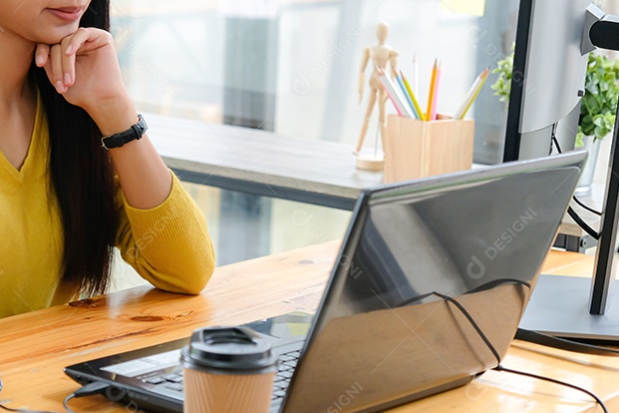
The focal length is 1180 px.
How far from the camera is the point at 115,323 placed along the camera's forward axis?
127 centimetres

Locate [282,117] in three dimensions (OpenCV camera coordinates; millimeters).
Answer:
(-64, -211, 2796)

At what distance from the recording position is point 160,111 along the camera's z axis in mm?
2961

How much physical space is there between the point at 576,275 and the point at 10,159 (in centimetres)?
73

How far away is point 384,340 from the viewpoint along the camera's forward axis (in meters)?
0.93

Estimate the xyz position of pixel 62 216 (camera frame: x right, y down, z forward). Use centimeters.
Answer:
(-31, 1, 146)

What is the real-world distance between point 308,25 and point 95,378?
70.8 inches

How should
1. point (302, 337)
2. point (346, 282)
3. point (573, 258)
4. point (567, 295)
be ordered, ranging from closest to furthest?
point (346, 282)
point (302, 337)
point (567, 295)
point (573, 258)

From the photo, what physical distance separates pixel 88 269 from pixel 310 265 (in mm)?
292

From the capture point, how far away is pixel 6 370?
1.08 metres

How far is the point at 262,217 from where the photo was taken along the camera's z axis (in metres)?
2.93

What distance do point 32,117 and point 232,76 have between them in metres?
1.38

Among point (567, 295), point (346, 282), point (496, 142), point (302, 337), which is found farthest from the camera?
point (496, 142)

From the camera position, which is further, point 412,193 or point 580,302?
point 580,302

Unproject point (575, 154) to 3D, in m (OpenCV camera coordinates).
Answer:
(0.23, -0.05, 1.04)

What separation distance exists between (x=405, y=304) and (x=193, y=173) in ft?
4.73

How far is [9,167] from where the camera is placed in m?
1.39

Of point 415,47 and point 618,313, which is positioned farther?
point 415,47

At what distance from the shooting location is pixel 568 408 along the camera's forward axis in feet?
3.45

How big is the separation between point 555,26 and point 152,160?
19.9 inches

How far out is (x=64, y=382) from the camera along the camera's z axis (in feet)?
3.46

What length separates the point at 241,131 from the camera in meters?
2.60

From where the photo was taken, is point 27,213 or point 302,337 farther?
point 27,213
